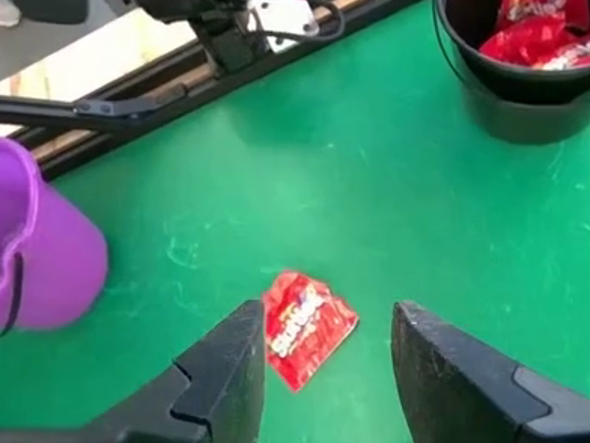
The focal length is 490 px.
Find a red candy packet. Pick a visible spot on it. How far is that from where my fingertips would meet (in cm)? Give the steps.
Where the fingertips would meet: pixel (340, 330), depth ≈ 10.9 cm
Red candy packet: pixel (312, 318), depth ≈ 39.4 cm
Forward = object depth - fingertip depth = 39.4 - 10.9 = 28.5 cm
Right of the fingertips ≈ 0.5 cm
Down from the fingertips ≈ 3.9 cm
Straight-line distance = √(forward² + right² + down²) = √(28.5² + 0.5² + 3.9²) = 28.8 cm
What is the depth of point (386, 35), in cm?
47.5
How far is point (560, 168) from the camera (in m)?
0.383
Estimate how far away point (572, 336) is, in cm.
34.3
